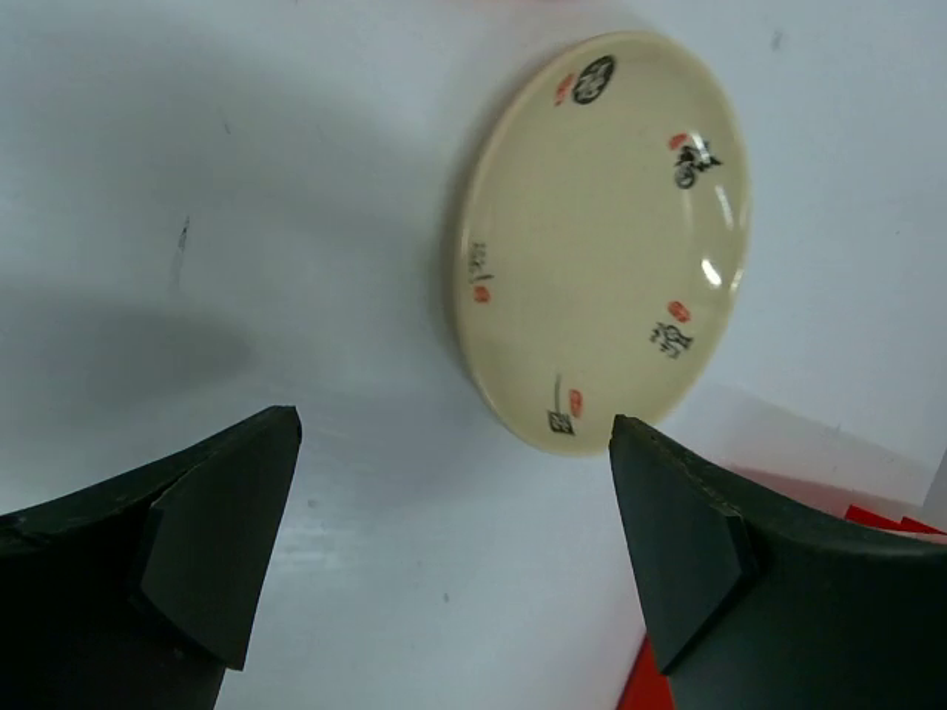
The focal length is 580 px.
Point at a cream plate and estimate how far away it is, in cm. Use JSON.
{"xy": [600, 265], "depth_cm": 22.8}
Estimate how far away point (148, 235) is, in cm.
13.9
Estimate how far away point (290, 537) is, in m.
0.182
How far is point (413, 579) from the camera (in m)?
0.216
